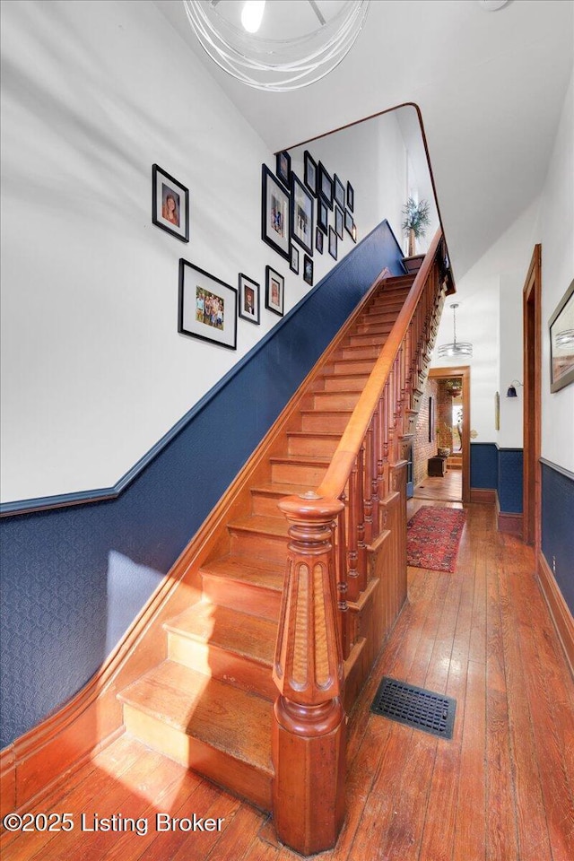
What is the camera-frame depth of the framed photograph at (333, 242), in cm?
371.5
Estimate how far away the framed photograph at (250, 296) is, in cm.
243.4
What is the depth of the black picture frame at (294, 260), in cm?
298.4
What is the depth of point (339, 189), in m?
3.867
